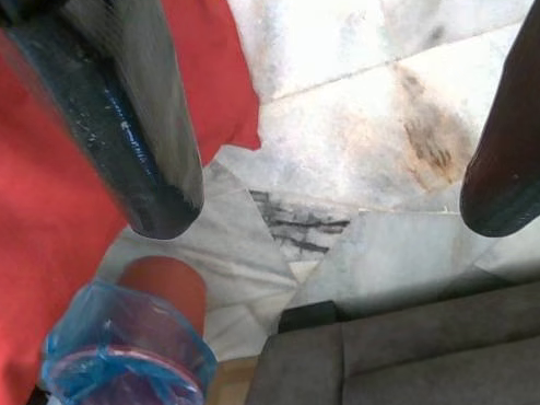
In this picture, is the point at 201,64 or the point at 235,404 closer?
the point at 201,64

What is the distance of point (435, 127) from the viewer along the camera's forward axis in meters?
0.719

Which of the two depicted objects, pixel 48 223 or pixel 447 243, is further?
pixel 447 243

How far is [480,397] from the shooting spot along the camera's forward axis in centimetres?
64.0

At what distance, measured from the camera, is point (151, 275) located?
0.871m

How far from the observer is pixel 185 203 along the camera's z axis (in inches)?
3.49

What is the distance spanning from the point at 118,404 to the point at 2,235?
0.689 meters

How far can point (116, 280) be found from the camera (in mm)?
979

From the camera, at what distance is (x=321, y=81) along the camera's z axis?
0.688m

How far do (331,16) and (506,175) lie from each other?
0.611 metres

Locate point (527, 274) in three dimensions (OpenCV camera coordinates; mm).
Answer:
(566, 157, 898)

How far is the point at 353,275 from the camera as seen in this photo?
0.934 metres

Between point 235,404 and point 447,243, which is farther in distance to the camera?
point 235,404

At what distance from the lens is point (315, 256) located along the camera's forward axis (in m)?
0.908

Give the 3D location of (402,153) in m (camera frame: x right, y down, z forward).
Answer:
(0.236, -0.086, 0.753)

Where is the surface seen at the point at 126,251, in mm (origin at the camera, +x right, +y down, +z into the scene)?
(-304, 105, 934)

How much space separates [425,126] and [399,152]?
0.063 metres

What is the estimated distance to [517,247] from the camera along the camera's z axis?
0.861 meters

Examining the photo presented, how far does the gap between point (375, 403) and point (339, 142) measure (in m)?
0.453

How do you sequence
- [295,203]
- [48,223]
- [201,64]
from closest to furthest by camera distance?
1. [48,223]
2. [201,64]
3. [295,203]

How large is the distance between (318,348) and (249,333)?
0.262m

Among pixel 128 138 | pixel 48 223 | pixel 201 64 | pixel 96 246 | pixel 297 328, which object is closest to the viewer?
pixel 128 138

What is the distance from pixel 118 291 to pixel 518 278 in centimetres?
82.8
